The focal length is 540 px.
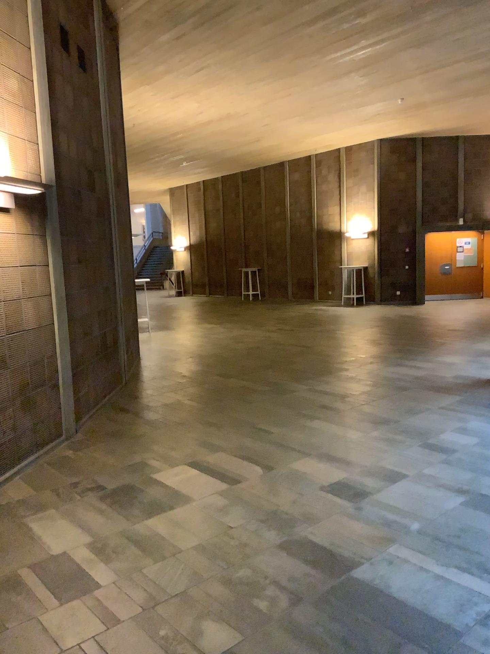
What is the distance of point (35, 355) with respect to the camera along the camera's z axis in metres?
4.38

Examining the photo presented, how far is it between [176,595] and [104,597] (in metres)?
0.33

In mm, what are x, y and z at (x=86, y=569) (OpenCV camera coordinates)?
(-804, 1277, 2773)

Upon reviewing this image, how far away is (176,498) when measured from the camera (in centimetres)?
358

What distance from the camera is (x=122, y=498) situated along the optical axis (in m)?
3.60

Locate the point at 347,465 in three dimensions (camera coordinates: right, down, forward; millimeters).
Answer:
(766, 1076, 4023)

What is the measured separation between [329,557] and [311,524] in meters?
0.37

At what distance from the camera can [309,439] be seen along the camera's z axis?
4602 mm

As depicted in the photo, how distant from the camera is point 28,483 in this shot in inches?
154

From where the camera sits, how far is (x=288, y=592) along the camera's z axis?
99.7 inches

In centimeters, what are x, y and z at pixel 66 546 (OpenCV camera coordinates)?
(-99, 126, 301)

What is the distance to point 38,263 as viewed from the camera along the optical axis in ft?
14.5

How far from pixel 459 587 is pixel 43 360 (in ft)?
11.2

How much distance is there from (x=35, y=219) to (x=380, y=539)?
11.4 ft

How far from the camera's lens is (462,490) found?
11.5 ft

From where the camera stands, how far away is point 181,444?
4.60m
